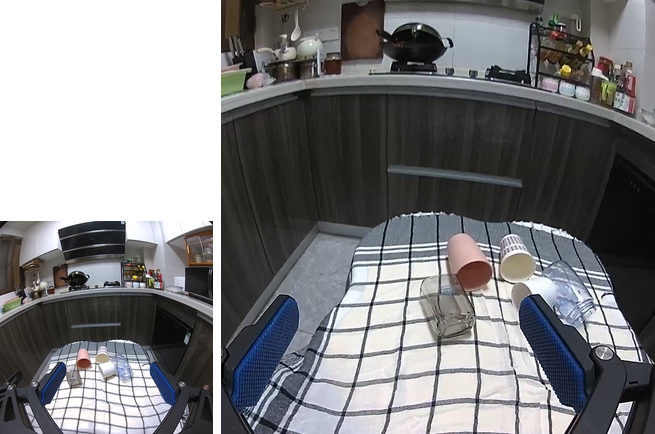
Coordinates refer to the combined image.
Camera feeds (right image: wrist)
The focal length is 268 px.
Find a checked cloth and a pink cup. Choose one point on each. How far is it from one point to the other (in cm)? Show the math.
Checked cloth: at (403, 383), depth ≈ 32.8 cm
Pink cup: at (469, 261), depth ≈ 45.9 cm
Offset across the image ≈ 19.3 cm
Depth offset = 45.9 - 32.8 = 13.1 cm
Total distance = √(offset across the image² + depth offset²) = √(19.3² + 13.1²) = 23.3 cm
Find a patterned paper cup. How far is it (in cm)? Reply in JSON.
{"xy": [516, 258], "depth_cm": 48.2}
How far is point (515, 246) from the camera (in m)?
0.506
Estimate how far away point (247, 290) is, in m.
0.844
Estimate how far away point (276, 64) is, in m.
1.272
